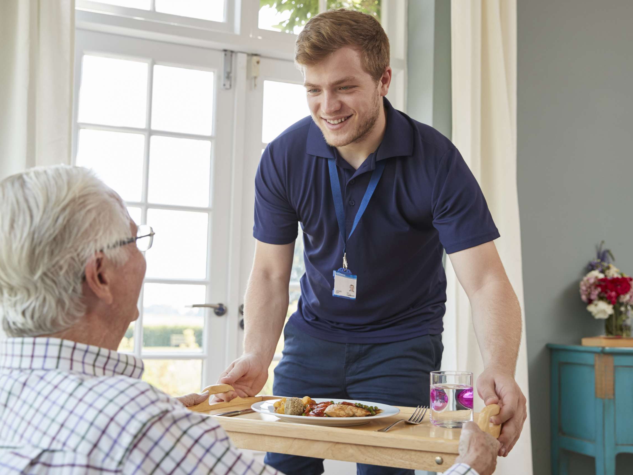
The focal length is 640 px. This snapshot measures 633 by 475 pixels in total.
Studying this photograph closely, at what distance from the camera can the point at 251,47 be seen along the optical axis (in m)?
3.04

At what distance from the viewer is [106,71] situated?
2.85 meters

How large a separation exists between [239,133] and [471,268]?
5.50 ft

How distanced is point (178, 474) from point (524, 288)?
2.86 metres

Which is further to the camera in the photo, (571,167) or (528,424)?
(571,167)

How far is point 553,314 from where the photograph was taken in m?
3.37

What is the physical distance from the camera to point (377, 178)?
176 centimetres

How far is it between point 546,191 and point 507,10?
97cm

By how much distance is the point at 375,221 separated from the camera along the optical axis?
1765 mm

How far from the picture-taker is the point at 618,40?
3686 millimetres

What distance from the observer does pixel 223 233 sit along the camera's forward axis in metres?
2.98

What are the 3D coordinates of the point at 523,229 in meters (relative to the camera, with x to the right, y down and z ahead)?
(1.10, -0.04, 3.37)

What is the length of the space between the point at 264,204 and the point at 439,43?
1.67 metres

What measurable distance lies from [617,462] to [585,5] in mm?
2555

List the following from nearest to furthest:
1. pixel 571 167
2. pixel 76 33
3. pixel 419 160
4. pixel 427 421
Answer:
pixel 427 421, pixel 419 160, pixel 76 33, pixel 571 167

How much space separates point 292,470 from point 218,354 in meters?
1.31

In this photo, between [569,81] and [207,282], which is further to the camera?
[569,81]

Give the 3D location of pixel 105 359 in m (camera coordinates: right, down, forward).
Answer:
(-0.29, 0.17, 0.89)

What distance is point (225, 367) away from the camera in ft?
9.65

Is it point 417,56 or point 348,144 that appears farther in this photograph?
point 417,56

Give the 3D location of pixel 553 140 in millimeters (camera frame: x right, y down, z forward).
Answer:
(1303, -536, 3490)

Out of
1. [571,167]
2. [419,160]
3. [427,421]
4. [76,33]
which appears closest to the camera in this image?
[427,421]

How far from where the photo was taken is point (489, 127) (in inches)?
124
